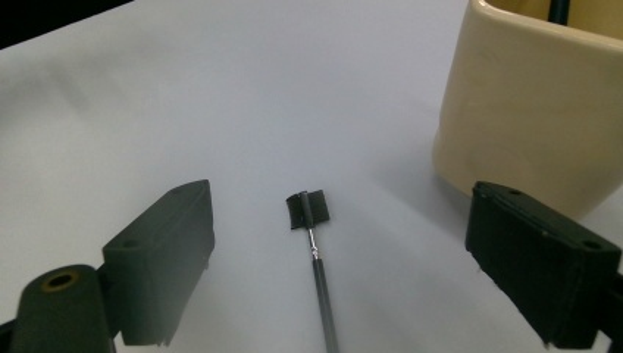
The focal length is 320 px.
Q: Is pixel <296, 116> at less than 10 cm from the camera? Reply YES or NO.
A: NO.
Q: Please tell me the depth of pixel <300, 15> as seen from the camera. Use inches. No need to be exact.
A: 14 in.
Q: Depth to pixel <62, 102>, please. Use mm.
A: 324 mm.
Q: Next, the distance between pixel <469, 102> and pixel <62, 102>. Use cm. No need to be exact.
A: 38 cm.
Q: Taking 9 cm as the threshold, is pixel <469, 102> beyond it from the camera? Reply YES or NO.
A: YES.
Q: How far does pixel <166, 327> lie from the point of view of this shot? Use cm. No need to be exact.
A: 7 cm.
